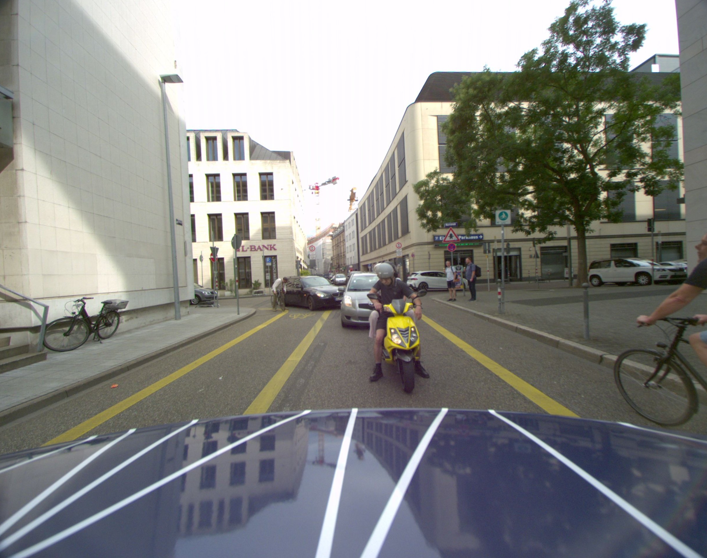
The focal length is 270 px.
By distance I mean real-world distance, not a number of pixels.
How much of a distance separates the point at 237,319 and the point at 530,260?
27.6 metres

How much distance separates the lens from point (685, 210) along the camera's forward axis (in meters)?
8.65

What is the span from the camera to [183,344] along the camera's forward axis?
689 cm

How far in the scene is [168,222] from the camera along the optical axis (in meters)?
9.36

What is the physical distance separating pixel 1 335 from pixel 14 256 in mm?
1517

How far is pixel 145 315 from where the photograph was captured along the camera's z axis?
8.52 metres

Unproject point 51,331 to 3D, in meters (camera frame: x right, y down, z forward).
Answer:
(-6.19, 1.07, 5.53)

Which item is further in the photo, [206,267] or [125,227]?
[206,267]

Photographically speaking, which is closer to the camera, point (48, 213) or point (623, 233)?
point (48, 213)

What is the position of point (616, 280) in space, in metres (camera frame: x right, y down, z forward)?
(15.17, 0.07, 15.15)

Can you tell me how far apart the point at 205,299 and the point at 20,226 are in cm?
1267

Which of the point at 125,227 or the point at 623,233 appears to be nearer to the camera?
the point at 125,227

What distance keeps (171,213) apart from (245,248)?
1527 centimetres

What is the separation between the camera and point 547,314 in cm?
794

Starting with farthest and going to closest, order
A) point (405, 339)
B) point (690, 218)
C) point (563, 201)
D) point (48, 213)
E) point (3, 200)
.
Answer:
point (563, 201) → point (690, 218) → point (48, 213) → point (3, 200) → point (405, 339)

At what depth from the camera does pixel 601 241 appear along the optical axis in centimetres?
2686

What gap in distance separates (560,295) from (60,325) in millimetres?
16336

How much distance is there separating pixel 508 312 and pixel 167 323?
38.4ft

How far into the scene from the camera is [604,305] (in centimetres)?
845

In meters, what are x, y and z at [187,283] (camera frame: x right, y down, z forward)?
(-6.61, 0.16, 10.71)

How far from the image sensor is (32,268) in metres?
5.31

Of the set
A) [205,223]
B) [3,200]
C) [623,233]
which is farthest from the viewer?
[623,233]

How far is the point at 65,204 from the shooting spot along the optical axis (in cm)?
598
